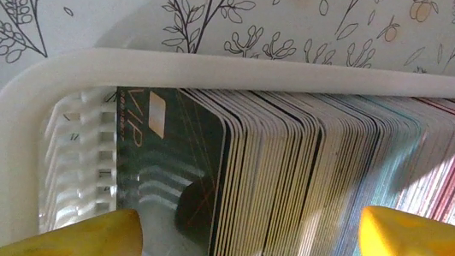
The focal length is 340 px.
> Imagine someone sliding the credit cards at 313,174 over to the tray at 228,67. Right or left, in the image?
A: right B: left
B
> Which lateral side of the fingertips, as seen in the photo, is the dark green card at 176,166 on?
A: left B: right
A
